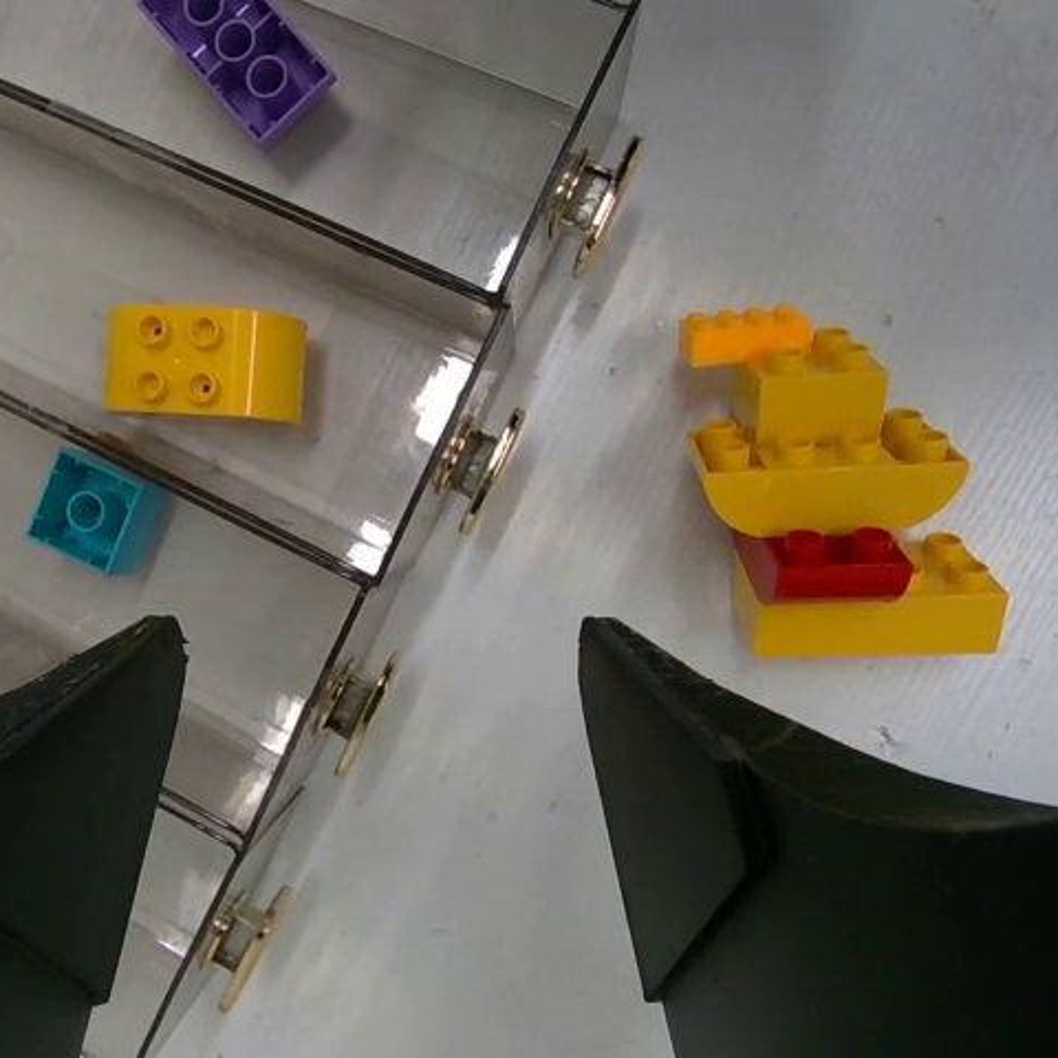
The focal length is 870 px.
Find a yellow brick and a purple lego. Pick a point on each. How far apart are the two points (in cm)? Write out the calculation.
Yellow brick: at (217, 362), depth ≈ 25.0 cm
Purple lego: at (241, 45), depth ≈ 27.3 cm
Gap in the image plane ≈ 10.6 cm
Depth gap = 27.3 − 25.0 = 2.3 cm
Distance = √(gap in the image plane² + depth gap²) = √(10.6² + 2.3²) = 10.8 cm
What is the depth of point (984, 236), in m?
0.253
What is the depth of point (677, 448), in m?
0.269
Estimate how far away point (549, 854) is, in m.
0.280
